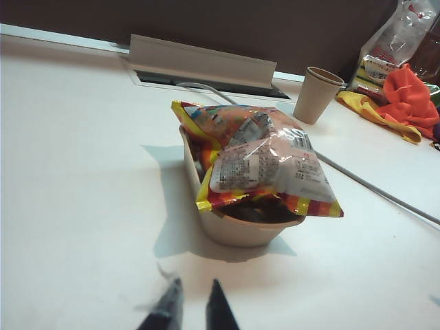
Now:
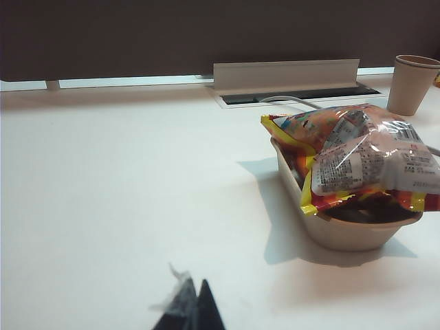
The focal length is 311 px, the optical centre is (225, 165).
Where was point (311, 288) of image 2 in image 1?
[196, 283]
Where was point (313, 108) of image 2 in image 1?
[227, 102]
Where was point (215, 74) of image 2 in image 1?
[132, 46]
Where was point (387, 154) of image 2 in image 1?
[282, 159]
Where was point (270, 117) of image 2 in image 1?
[182, 104]
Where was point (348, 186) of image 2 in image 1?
[243, 186]
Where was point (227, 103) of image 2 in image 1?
[141, 80]
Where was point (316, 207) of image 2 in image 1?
[211, 204]
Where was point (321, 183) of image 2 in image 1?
[219, 180]
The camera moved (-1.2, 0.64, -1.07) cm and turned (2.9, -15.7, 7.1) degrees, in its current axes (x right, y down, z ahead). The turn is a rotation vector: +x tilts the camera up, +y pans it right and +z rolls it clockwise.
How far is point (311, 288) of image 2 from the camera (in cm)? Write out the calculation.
Match in image 1: (196, 283)
Lens distortion: small
With the camera's turn undone = (196, 283) rotated by (-2.9, 15.7, -7.1) degrees = (299, 301)
Disparity in y = 301 - 288 = 13 px
Pixels from centre = 301 - 165 = 136 px
Depth = (focal length * move down - pixels from centre * move ahead) / disparity = (311 * 0.64 - 136 * (-1.07)) / 13 = (199.04 - (-145.52)) / 13 = 344.56 / 13 = 26.5 cm
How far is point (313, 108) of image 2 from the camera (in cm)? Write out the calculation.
Match in image 1: (227, 102)
Lens distortion: small
With the camera's turn undone = (227, 102) rotated by (-2.9, 15.7, -7.1) degrees = (307, 111)
Disparity in x = 307 - 313 = -6 px, too small to triangulate
Estimated depth: about 61.7 cm
